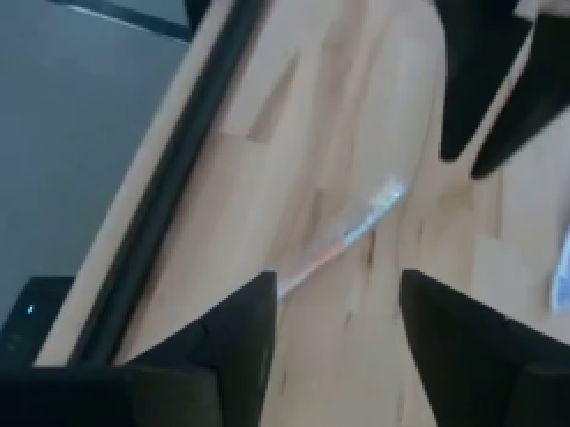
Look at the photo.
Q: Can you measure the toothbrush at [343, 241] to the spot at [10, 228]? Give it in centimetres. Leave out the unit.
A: 114.3
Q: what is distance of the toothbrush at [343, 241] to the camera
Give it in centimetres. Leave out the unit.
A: 28.9
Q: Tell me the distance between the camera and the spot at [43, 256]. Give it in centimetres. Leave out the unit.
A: 107.9
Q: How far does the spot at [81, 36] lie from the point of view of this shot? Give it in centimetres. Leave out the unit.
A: 136.5
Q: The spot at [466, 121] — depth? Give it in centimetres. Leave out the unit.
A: 17.7
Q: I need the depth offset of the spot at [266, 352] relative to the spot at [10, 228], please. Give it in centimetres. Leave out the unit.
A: -101.2
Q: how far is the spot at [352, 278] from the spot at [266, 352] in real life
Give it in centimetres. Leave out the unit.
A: 19.8
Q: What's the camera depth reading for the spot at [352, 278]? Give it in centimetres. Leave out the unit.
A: 27.9
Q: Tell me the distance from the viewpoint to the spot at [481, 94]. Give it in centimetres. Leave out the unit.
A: 17.5
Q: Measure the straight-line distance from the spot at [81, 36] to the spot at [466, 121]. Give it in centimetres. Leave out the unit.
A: 153.4
